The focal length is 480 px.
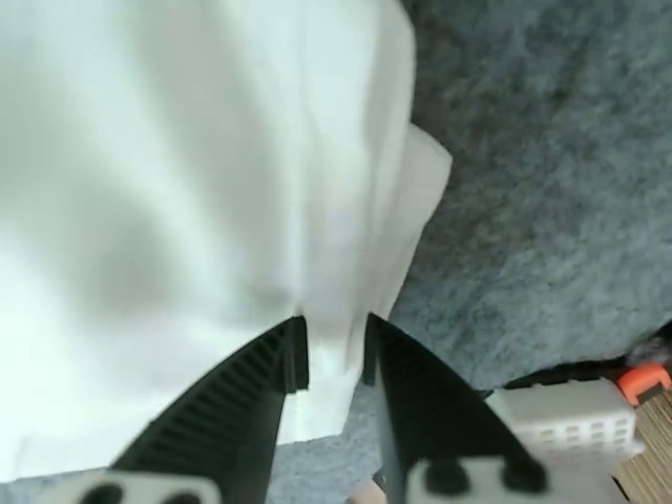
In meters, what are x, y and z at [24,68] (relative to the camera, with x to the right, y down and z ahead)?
(-0.050, -0.029, 0.079)

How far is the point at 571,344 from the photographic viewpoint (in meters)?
0.15

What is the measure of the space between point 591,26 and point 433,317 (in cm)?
7.8

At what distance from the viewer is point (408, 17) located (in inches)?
3.09

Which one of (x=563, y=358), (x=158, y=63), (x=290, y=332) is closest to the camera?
(x=158, y=63)

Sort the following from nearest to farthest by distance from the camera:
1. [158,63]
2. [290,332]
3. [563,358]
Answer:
1. [158,63]
2. [290,332]
3. [563,358]

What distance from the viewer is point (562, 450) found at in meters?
0.16

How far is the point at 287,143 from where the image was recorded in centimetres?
9.0

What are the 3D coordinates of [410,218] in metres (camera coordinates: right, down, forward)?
(0.018, -0.006, 0.105)

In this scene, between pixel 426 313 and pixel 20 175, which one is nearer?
pixel 20 175

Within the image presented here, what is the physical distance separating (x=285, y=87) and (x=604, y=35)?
0.190 feet

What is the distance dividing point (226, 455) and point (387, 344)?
43 millimetres

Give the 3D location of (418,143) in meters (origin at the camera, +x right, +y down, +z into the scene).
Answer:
(0.018, -0.021, 0.094)

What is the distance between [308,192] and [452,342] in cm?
7.3

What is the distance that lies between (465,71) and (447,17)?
0.01 meters

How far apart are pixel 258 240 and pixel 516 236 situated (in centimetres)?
6.3

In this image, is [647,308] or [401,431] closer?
[401,431]

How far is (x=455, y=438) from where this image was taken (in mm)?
86

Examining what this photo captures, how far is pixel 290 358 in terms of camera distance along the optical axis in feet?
0.36

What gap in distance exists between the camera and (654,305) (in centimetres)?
14.9

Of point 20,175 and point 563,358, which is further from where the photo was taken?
point 563,358

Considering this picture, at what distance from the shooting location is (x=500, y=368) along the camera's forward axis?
6.12 inches

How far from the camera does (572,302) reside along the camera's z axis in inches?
5.51
